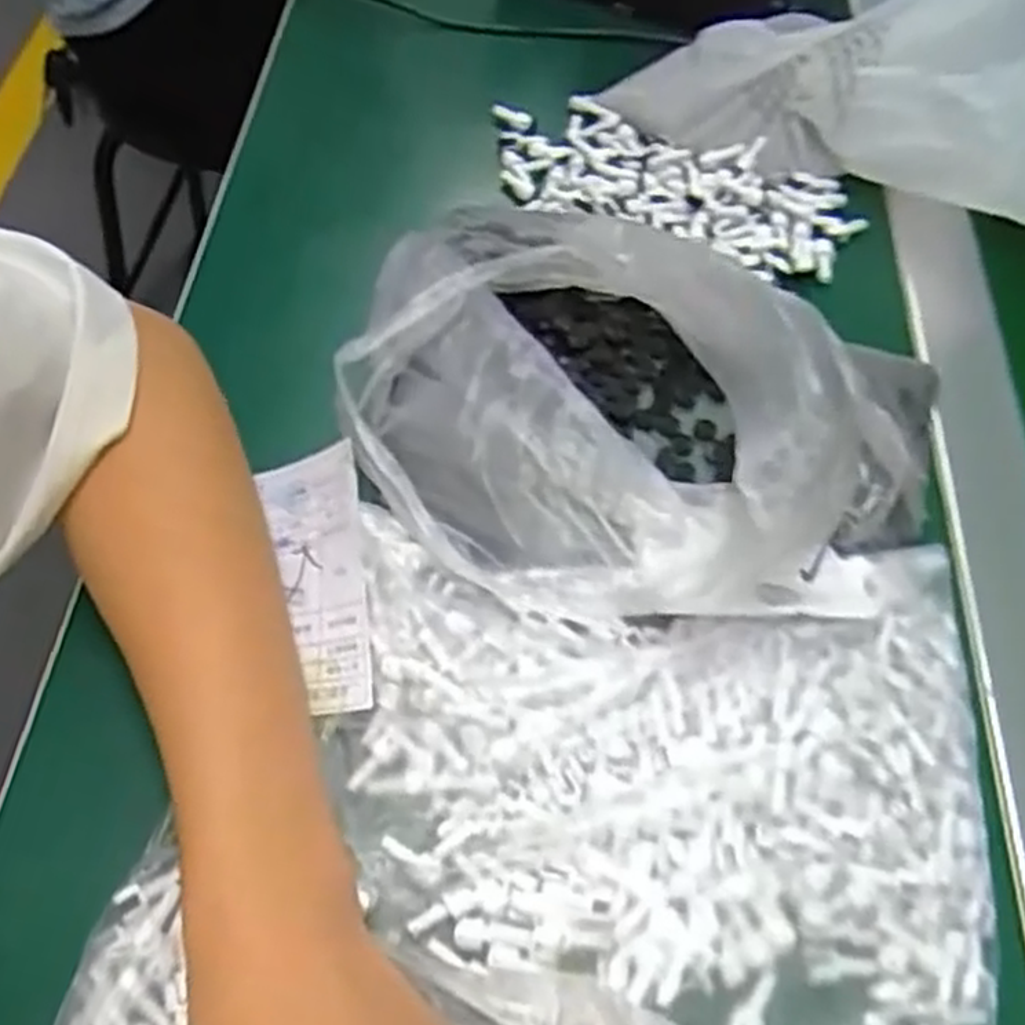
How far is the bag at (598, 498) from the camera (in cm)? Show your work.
Endpoints: (339, 407), (933, 407)
Physical size ≈ 23.1 cm
Size in pixels = 933 − 339 = 594 px
Focal length ≈ 980 px
Depth = focal length × physical size ÷ size in pixels = 980 × 23.1 ÷ 594 = 38.1 cm
